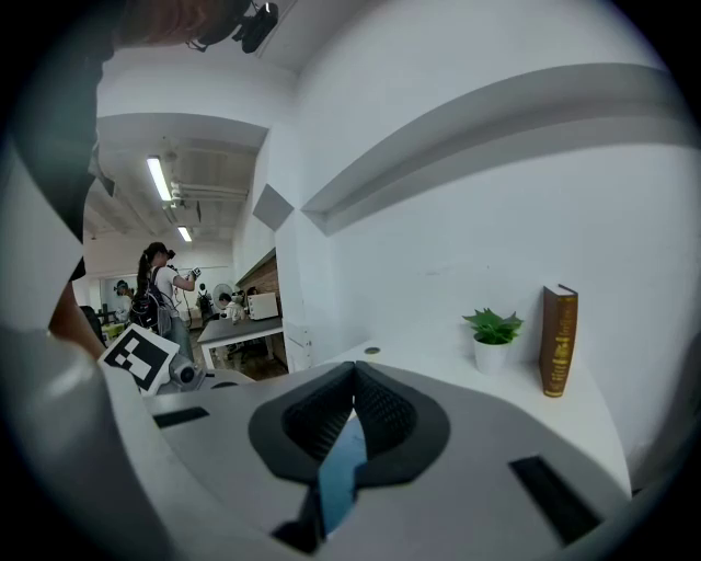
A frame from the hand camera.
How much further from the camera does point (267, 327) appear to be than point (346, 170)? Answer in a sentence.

My estimate is 75.3 cm.

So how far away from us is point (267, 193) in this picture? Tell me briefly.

Close to 80.0 cm.

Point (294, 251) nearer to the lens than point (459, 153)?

no

